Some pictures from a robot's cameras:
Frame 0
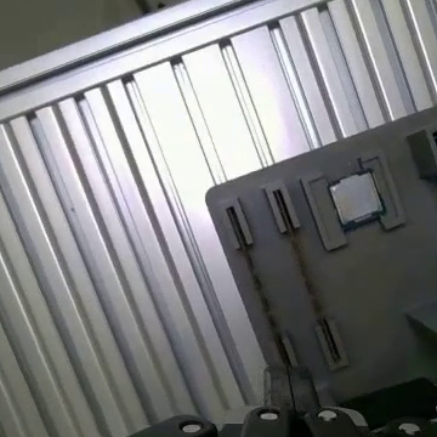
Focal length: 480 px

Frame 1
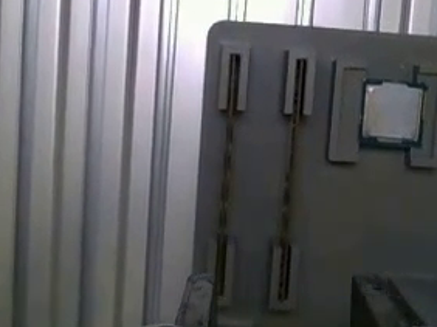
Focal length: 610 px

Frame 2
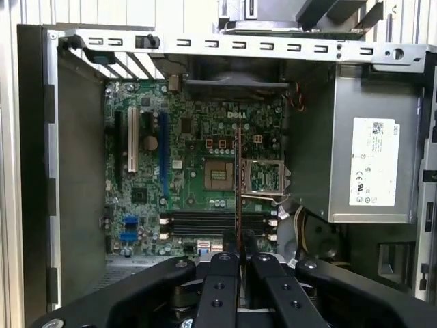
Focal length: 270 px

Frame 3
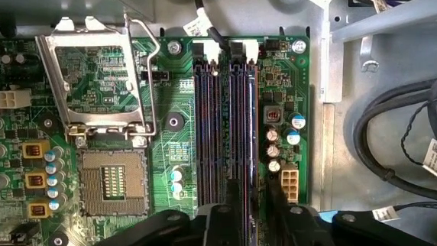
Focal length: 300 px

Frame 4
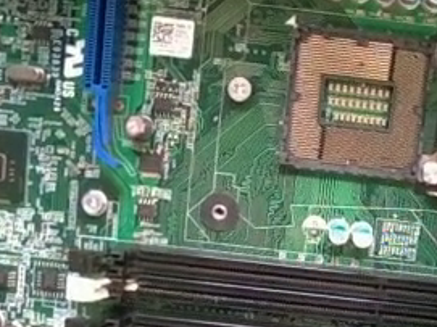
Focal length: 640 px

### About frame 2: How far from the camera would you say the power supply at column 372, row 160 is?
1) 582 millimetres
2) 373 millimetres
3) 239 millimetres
3

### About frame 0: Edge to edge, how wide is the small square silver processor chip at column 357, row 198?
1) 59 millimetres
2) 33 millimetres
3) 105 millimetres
2

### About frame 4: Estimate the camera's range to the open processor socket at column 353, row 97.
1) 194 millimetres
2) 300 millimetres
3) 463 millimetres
1

